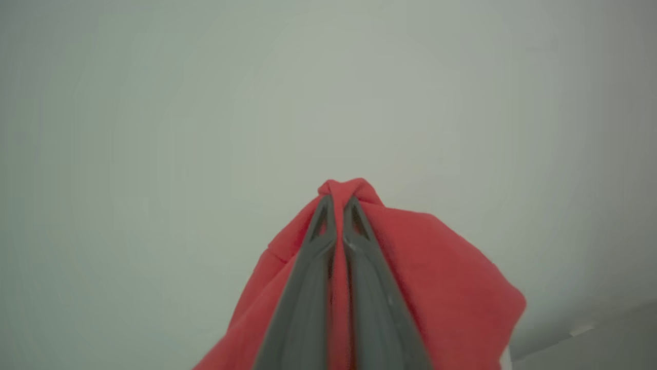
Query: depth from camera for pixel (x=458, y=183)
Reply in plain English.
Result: The depth of pixel (x=458, y=183) is 45.4 centimetres.
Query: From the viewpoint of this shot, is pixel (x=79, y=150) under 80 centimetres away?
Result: Yes
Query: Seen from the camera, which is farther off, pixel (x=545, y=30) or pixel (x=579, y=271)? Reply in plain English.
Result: Between pixel (x=545, y=30) and pixel (x=579, y=271), the one lying at greater depth is pixel (x=579, y=271).
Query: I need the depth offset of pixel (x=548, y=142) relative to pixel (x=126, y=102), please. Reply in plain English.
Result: How much farther pixel (x=548, y=142) is than pixel (x=126, y=102) from the camera: 13.6 centimetres.
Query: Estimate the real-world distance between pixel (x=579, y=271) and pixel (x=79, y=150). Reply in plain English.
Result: Measured in 3D, the distance from pixel (x=579, y=271) to pixel (x=79, y=150) is 101.0 centimetres.
